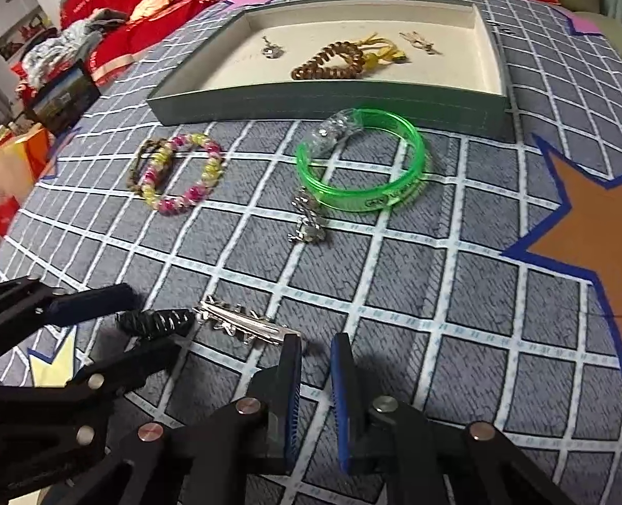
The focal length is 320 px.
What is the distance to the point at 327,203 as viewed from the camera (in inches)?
6.83

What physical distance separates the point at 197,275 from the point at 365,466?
141 millimetres

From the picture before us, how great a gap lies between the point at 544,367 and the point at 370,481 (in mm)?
94

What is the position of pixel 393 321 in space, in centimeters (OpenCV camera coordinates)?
(3.7, 3.1, 13.9)

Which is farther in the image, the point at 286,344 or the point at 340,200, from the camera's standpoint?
the point at 340,200

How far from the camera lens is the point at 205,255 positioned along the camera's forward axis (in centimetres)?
18.0

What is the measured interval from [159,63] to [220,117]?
0.280 metres

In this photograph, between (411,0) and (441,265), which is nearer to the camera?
(441,265)

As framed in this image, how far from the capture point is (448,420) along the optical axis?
4.40 inches

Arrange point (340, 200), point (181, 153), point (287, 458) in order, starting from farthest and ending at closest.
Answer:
point (181, 153)
point (340, 200)
point (287, 458)

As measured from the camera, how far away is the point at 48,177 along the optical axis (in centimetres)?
30.9

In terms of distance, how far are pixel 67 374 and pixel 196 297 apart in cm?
12.5

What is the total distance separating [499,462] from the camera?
0.051 meters

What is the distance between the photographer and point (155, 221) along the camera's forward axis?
0.207 meters

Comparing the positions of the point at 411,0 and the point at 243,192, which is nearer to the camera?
the point at 243,192

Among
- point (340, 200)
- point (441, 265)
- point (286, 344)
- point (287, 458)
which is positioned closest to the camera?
point (287, 458)

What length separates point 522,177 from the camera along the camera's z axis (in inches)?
6.23

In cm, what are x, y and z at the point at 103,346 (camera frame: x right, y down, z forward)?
(-13.4, 6.0, 16.8)

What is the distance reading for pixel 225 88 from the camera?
0.209 m

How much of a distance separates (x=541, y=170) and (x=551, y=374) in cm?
12.4

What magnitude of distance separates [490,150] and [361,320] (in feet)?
0.446

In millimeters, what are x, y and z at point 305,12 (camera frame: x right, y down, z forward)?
(-8, -296, 310)

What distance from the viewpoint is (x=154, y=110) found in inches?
9.88
